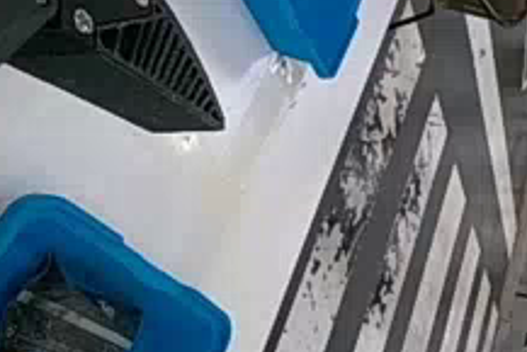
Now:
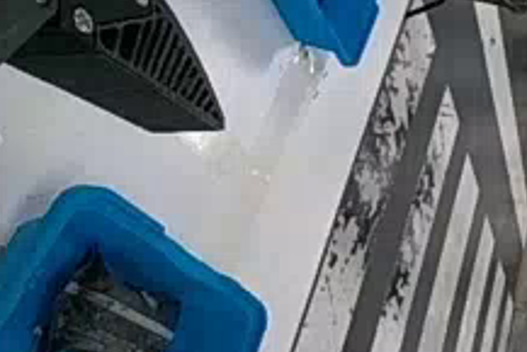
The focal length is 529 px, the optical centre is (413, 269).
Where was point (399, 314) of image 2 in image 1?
[381, 322]
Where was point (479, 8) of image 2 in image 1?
[470, 19]
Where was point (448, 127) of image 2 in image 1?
[435, 136]
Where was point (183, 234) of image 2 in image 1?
[142, 244]
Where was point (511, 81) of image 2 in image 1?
[500, 92]
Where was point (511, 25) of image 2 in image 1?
[501, 37]
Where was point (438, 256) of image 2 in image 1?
[422, 265]
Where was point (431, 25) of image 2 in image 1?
[420, 35]
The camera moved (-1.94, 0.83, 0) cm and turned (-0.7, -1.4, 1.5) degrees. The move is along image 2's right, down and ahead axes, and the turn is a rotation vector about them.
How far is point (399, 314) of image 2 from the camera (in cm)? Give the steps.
In image 1: (381, 322)
Lens distortion: small
With the camera's turn undone = (381, 322) rotated by (0.7, 1.4, -1.5) degrees = (395, 316)
Disparity in x = 395 − 399 = -4 px, too small to triangulate
Depth ≈ 314.4 cm
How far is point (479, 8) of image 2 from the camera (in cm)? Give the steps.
In image 1: (470, 19)
Lens distortion: small
With the camera's turn undone = (470, 19) rotated by (0.7, 1.4, -1.5) degrees = (477, 9)
Disparity in x = 477 − 479 = -2 px, too small to triangulate
Depth ≈ 402.2 cm
